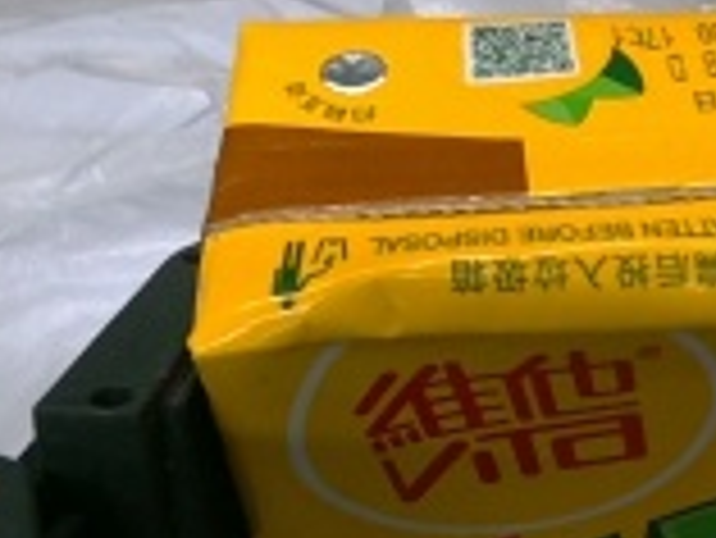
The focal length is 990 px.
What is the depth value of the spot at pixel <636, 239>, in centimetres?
6.3 centimetres

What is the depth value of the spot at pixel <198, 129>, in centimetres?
22.6 centimetres

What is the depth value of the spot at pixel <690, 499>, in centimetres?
7.4 centimetres

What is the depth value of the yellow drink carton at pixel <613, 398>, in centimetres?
6.6 centimetres

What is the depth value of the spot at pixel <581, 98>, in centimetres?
7.3 centimetres

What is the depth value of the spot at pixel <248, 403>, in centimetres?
6.6 centimetres

